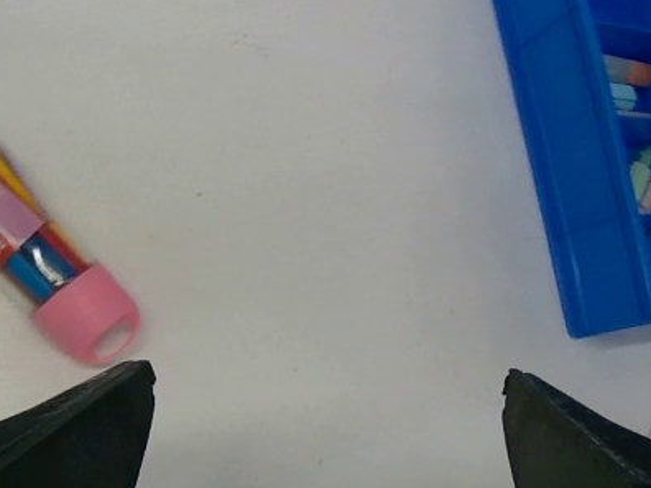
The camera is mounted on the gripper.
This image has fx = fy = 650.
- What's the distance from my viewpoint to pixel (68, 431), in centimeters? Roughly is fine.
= 11
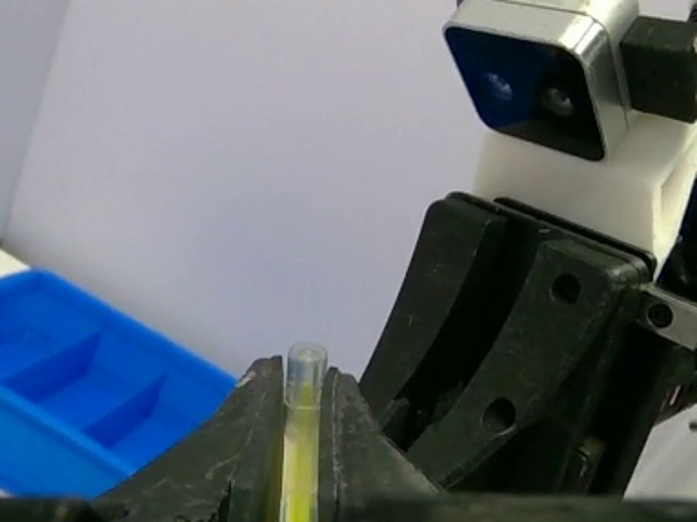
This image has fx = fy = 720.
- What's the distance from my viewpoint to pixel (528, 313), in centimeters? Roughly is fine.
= 17
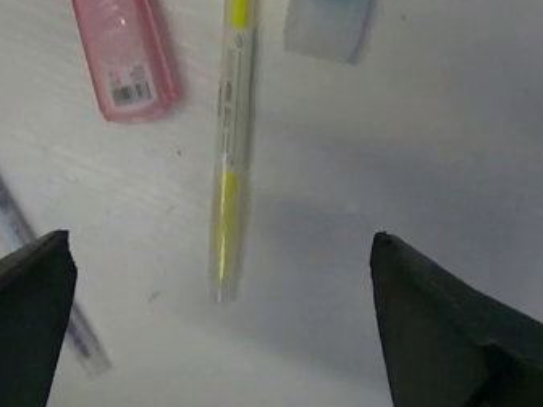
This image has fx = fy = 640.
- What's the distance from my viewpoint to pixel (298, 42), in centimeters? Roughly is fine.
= 20
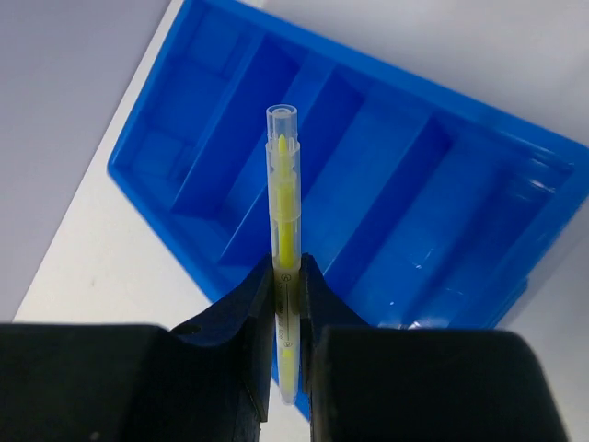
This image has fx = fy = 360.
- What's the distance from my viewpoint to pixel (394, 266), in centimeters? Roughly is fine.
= 27
